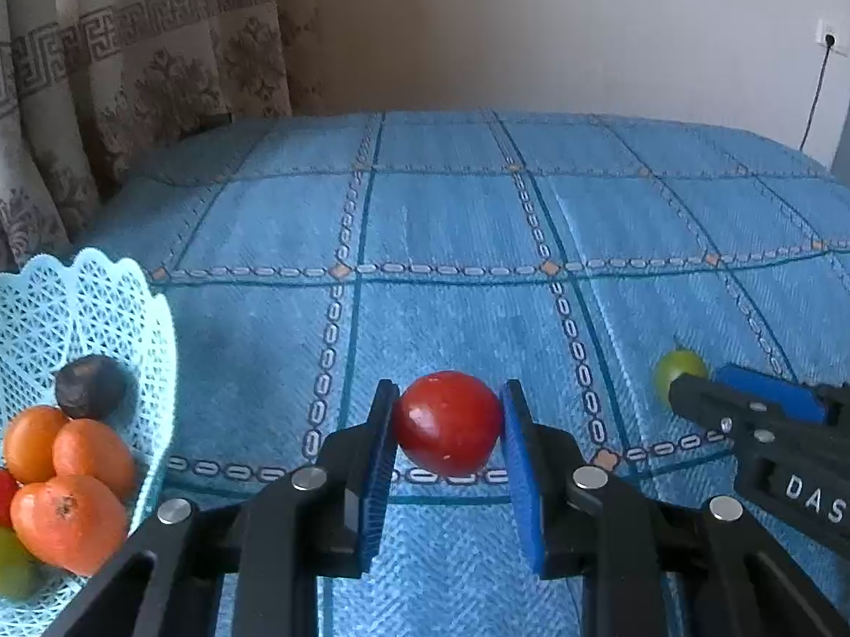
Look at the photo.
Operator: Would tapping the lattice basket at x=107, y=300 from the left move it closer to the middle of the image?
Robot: Yes
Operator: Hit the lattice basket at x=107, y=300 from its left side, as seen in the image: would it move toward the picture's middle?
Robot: Yes
